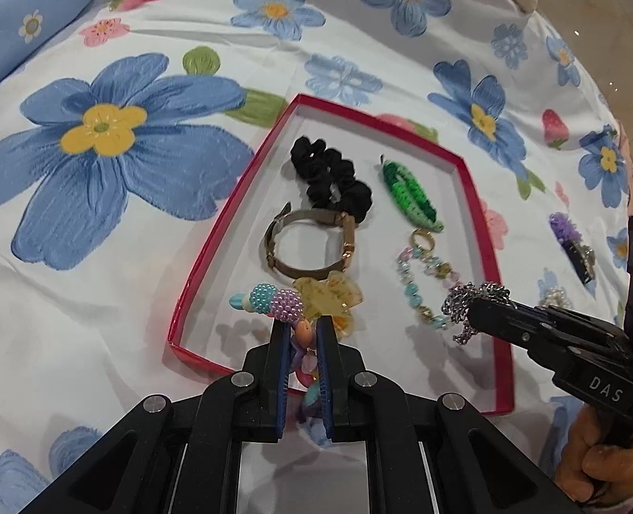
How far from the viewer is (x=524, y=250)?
29.6 cm

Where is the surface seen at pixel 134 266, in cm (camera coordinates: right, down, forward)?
(-10.3, 0.6, 14.0)

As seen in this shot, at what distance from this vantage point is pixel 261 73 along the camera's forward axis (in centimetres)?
29.7

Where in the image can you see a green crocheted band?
(411, 192)

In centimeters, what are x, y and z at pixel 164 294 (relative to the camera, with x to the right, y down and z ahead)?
(-8.4, 2.1, 14.2)

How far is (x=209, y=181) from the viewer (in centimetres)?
19.3

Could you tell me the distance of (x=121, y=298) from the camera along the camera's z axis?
0.424 ft

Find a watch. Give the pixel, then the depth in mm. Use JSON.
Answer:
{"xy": [311, 243], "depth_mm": 202}

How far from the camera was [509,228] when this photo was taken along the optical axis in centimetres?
30.8

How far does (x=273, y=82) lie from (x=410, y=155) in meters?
0.186

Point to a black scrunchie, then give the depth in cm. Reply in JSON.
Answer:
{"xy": [332, 178], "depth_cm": 22.3}

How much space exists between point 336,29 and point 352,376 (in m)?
0.480

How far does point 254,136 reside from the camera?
0.238m

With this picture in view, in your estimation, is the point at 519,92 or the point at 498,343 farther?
the point at 519,92

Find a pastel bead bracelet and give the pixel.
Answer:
(423, 285)

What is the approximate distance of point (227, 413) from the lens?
63 millimetres

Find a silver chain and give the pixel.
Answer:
[458,303]

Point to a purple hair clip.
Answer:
[572, 243]

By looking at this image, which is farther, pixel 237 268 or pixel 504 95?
pixel 504 95

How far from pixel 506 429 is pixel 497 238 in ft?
0.691

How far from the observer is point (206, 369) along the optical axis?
12.6cm

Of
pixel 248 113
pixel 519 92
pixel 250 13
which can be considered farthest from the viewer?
pixel 519 92

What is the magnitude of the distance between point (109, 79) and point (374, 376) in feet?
1.171
